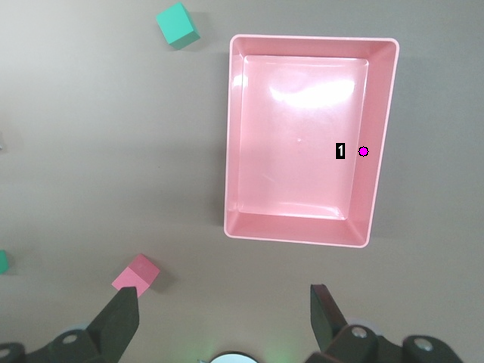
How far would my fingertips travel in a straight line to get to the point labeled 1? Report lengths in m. about 0.426 meters
